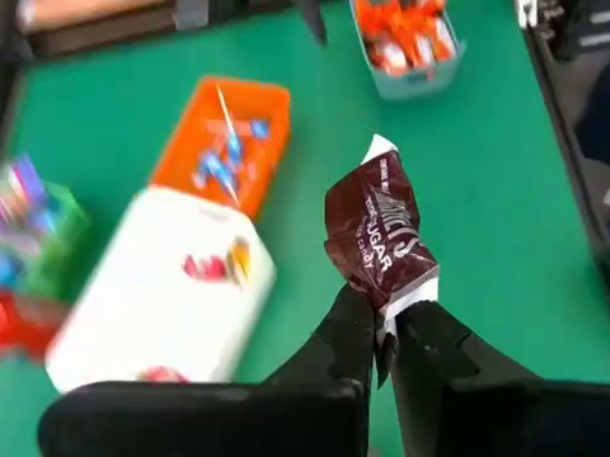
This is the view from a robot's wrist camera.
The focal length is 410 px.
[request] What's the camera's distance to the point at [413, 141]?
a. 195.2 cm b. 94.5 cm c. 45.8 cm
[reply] c
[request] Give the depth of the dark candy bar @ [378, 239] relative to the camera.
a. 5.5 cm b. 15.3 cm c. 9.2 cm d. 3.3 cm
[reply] c
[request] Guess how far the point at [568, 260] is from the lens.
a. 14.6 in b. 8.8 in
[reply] a
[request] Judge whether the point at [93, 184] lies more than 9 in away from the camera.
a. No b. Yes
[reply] b
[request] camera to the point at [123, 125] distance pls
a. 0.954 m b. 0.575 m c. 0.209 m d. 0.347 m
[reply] b
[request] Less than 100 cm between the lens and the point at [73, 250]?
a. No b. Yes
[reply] b
